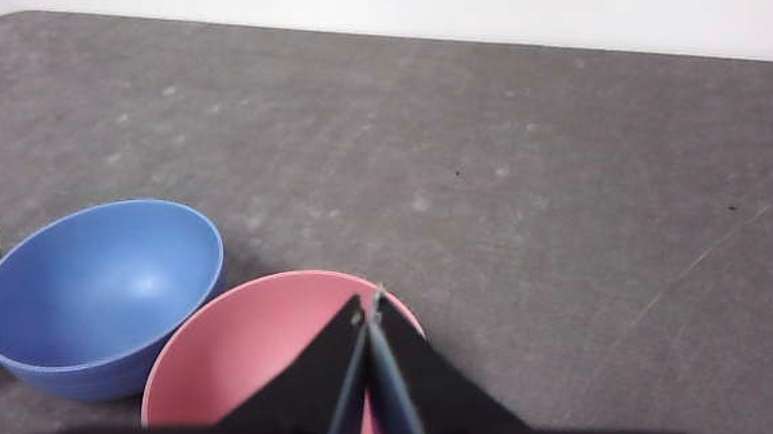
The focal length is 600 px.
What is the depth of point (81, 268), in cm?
43.7
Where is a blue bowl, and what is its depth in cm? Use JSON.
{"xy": [78, 309], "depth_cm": 42.9}
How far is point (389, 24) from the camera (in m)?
0.805
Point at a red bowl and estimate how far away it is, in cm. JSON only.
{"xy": [248, 335], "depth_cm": 37.3}
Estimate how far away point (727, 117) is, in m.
0.600
